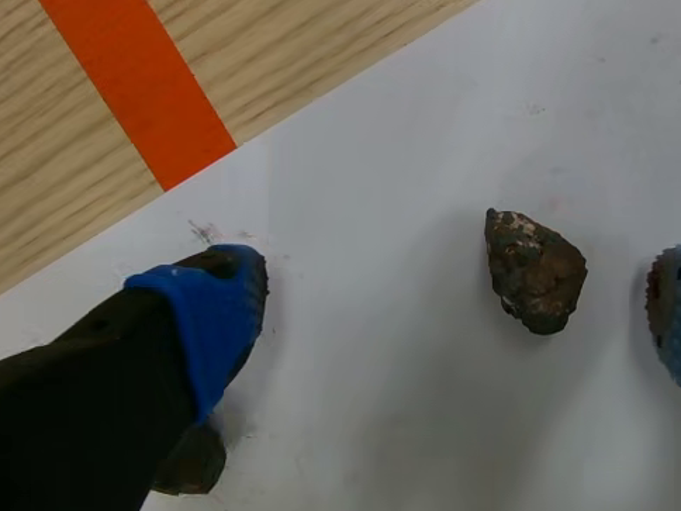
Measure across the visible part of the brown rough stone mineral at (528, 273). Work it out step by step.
Physical size: about 2.0 cm
Opposite edges: (487, 250), (577, 300)
Size in pixels = sqrt((577 - 487)^2 + (300 - 250)^2) = 103 px
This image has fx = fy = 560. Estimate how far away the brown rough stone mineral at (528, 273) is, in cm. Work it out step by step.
Distance from the camera = focal length * physical size / size in pixels = 560 * 2.0 / 103 = 10.9 cm
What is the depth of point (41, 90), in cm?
11.8
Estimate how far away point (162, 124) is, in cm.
11.9
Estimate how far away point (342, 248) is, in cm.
12.5
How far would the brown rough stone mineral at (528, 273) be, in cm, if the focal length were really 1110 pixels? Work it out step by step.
Distance from the camera = focal length * physical size / size in pixels = 1110 * 2.0 / 103 = 21.6 cm
